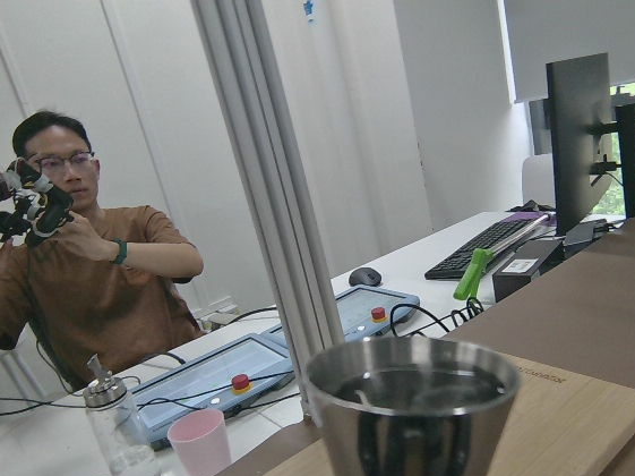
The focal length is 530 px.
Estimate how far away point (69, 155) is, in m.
1.306
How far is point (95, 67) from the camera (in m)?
2.136
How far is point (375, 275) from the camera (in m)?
1.363
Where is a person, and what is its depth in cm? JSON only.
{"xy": [89, 285], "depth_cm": 138.9}
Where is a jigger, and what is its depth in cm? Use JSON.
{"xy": [410, 442], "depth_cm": 9.4}
